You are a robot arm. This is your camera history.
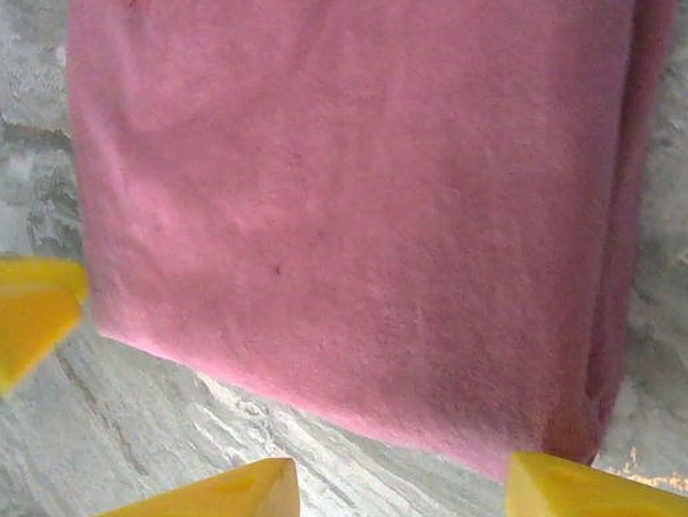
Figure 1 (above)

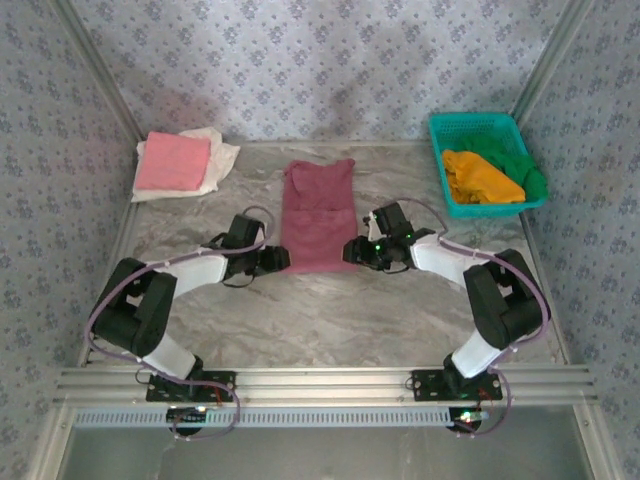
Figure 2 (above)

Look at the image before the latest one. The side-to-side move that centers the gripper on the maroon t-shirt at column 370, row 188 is 7 mm left.
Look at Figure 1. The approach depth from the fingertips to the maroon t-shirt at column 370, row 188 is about 50 mm.
